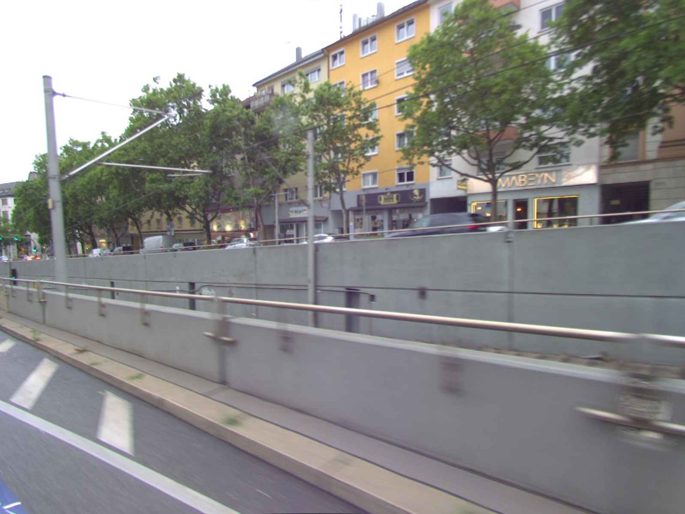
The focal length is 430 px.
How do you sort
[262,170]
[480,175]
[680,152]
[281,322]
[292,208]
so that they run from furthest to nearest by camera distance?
[292,208] > [262,170] > [480,175] > [680,152] > [281,322]

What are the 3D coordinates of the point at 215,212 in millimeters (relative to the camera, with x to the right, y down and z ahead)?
(-16609, -5637, 54817)

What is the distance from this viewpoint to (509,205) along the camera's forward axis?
116ft

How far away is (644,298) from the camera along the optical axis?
905 centimetres

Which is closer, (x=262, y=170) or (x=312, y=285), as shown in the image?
(x=312, y=285)

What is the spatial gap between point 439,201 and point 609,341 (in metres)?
25.8

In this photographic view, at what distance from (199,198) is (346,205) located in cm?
1456

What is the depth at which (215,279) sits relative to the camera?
61.9 feet

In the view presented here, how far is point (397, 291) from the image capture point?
1280 centimetres

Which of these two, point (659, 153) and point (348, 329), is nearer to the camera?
point (348, 329)

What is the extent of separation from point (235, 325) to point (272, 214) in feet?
98.3

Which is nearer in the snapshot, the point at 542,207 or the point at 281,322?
the point at 281,322

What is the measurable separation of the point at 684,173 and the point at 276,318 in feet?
72.1

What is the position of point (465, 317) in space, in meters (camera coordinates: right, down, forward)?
(3.22, 1.54, 11.46)

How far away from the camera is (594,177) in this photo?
25.7m

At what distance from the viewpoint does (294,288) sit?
51.0ft

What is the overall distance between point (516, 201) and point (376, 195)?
11563 millimetres

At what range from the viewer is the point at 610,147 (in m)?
21.5

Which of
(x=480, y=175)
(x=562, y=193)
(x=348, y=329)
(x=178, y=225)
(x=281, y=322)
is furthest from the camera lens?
(x=178, y=225)

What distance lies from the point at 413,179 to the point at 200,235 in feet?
113

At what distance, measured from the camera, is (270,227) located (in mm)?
50311

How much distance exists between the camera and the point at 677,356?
8764 mm

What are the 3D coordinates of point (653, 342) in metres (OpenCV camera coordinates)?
(6.22, 1.67, 8.98)
